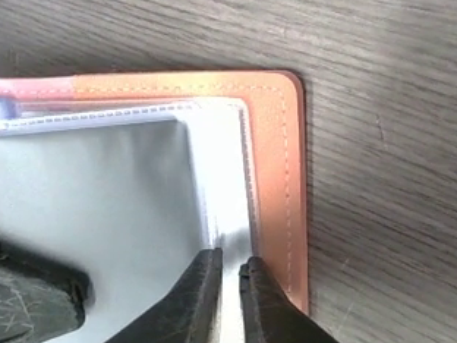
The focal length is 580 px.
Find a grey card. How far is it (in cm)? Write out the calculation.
Location: (98, 198)
Opposite edges: (19, 246), (203, 232)
Apparent span = sqrt((203 - 19)^2 + (246 - 232)^2) = 185 px
Physical span: about 4.7 cm
Distance = focal length * physical span / apparent span = 580 * 4.7 / 185 = 14.7 cm
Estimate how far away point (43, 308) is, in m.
0.143
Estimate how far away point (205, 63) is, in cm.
14.0
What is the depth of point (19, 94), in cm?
16.2
